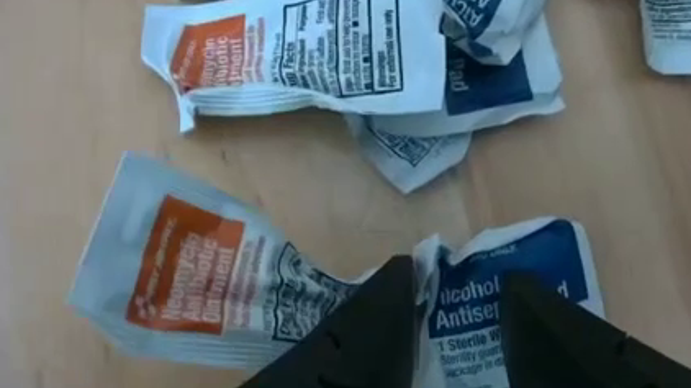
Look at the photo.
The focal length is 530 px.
- pixel (521, 2) farther than pixel (329, 354) by: 1.6 in
- direct distance pixel (447, 56)–the blue antiseptic packet located at (472, 328): 2.2 in
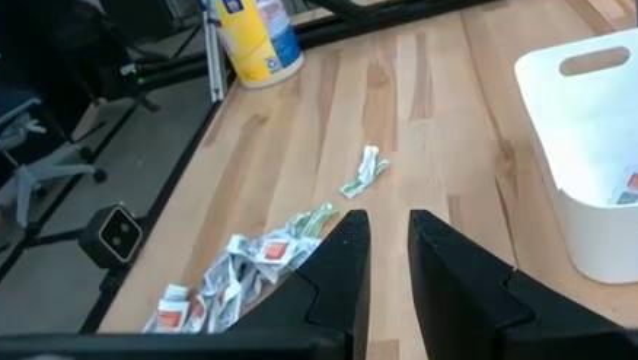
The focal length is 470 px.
- the yellow jar located at (242, 3) farther than the single green-printed packet located at (361, 169) by: 6.2 in
- direct distance the single green-printed packet located at (361, 169)–the wooden bench located at (443, 85): 6.6 in
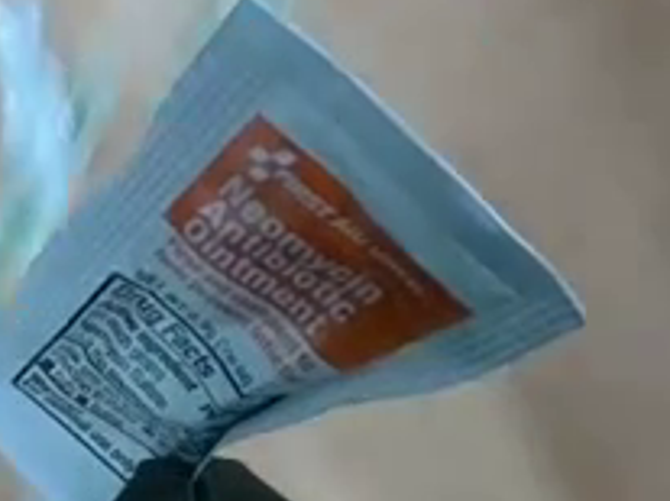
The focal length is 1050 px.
- direct distance the orange label located at (267, 279)–pixel (648, 176): 6.3 in
